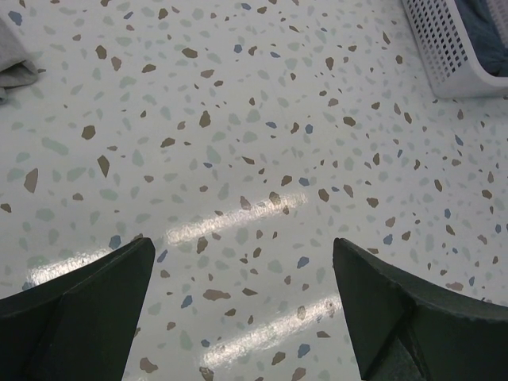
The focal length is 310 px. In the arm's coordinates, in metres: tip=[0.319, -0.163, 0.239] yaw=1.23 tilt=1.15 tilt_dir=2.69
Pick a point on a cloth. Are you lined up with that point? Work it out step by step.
Cloth: at (18, 71)
Going straight down, the gripper lands at: (202, 269)
Gap right in the picture ≈ -0.221 m
Gap up in the picture ≈ 0.213 m
Picture right, in the arm's axes = (cos(yaw), sin(yaw)) = (cos(1.23), sin(1.23)) = (0.334, 0.942)
Picture up, in the arm's axes = (-sin(yaw), cos(yaw)) = (-0.942, 0.334)
Move = gap right × picture right + gap up × picture up = -0.221 × (0.334, 0.942) + 0.213 × (-0.942, 0.334) = (-0.274, -0.137) m
New position = tip + move = (0.319, -0.163) + (-0.274, -0.137) = (0.045, -0.300) m
Distance to move = √((-0.274)² + (-0.137)²) = 0.306 m
Lined up (within 0.02 m)? 0.306 ≥ 0.02, so no
